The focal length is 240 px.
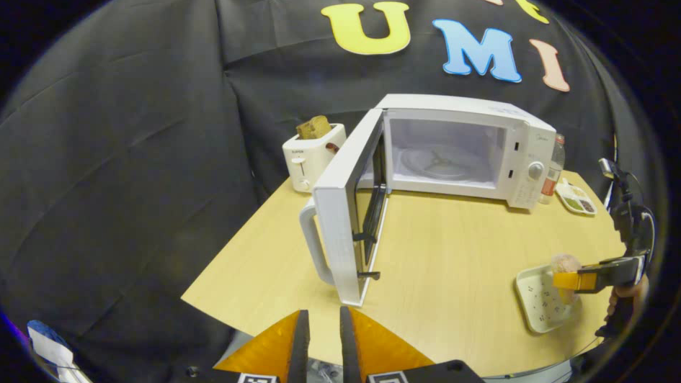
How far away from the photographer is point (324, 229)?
9.36 inches

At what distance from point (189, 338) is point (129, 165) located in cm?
82.3

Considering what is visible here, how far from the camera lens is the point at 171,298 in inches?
23.71

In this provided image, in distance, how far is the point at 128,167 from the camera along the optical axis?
0.499 metres

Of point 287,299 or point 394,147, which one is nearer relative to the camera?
point 287,299

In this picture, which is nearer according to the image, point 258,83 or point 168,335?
point 168,335

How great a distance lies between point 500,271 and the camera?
34.8 centimetres

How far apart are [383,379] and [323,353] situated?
28.8cm

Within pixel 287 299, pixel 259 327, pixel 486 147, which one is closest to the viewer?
pixel 259 327

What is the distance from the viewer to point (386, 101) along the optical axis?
59.0 cm

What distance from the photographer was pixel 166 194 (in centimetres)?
64.3

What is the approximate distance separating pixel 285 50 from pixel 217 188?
742mm

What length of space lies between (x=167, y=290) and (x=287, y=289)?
0.607 meters

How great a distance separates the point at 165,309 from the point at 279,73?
1.186 m

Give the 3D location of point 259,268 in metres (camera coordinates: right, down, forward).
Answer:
(-0.169, 0.184, 0.437)

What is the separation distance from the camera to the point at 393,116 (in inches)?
19.31

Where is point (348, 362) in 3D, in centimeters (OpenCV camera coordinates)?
(0.5, 8.2, 7.2)

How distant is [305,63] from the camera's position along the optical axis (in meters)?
0.826

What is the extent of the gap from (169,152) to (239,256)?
21.32 inches

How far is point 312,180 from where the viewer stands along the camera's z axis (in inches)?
25.42

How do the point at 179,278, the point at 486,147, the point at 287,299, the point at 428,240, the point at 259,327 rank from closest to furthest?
the point at 259,327, the point at 287,299, the point at 428,240, the point at 486,147, the point at 179,278

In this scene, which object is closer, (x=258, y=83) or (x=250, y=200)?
(x=258, y=83)

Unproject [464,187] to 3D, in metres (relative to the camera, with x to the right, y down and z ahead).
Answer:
(0.327, -0.020, 0.546)
